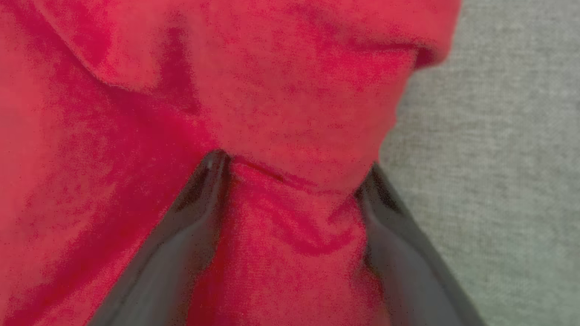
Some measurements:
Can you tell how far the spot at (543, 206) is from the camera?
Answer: about 9.0 centimeters
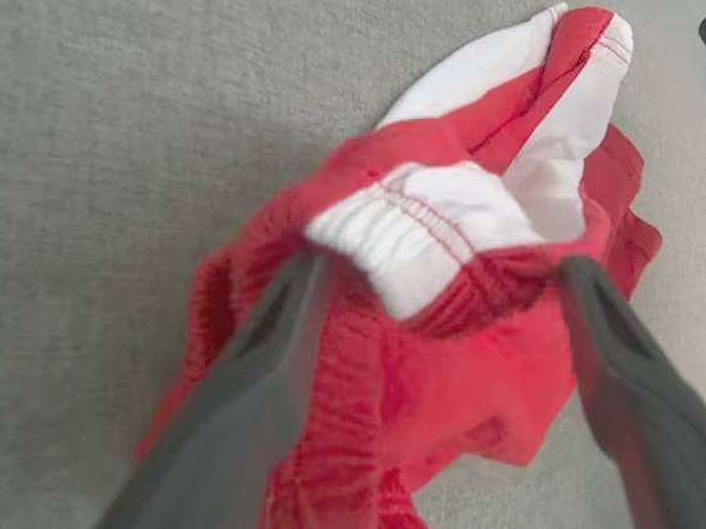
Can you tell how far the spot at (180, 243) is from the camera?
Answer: about 15.8 centimeters
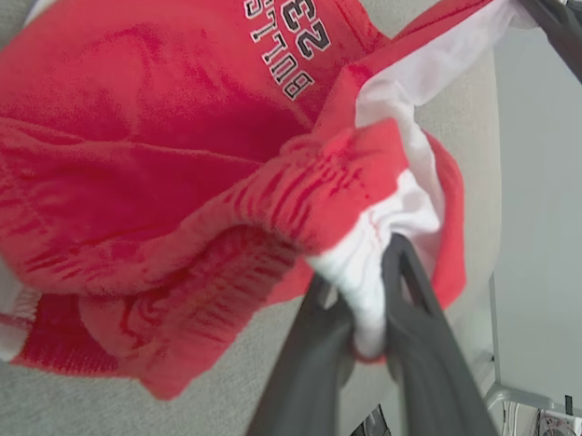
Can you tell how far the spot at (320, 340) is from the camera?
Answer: about 7.4 centimeters
